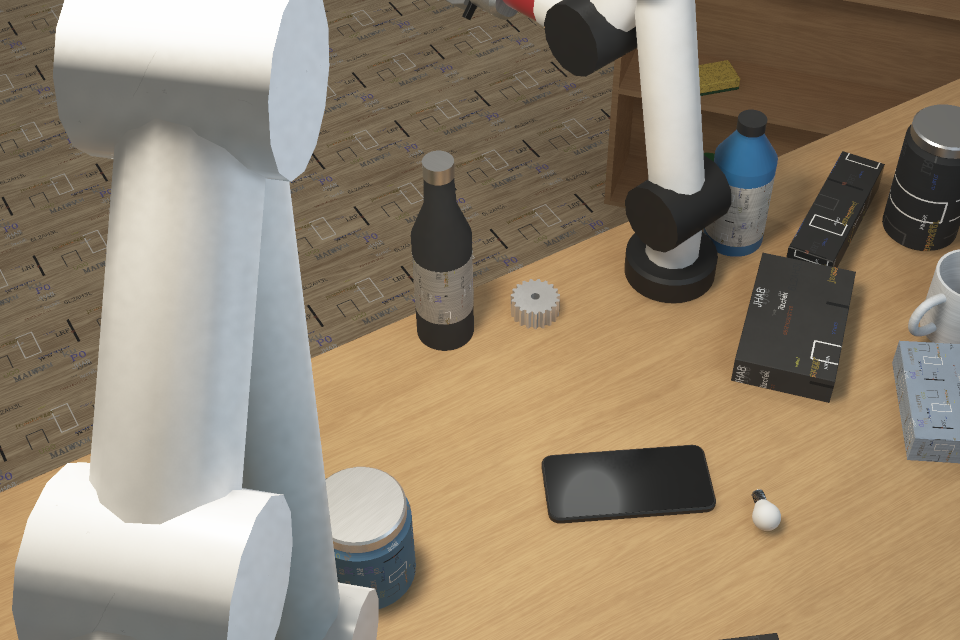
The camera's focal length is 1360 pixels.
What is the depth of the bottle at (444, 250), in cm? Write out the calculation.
Physical size ≈ 5.7 cm
Edges: (412, 252), (471, 249)
Apparent size = √((471 - 412)² + (252 - 249)²) = 59 px
Distance from the camera = focal length · physical size / apparent size = 1360 · 5.7 / 59 = 131.4 cm
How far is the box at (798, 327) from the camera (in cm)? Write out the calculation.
Physical size ≈ 9.8 cm
Edges: (746, 317), (843, 337)
Apparent size = √((843 - 746)² + (337 - 317)²) = 99 px
Distance from the camera = focal length · physical size / apparent size = 1360 · 9.8 / 99 = 134.6 cm
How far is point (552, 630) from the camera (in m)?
1.189
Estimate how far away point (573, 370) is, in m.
1.393
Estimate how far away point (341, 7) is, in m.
3.427
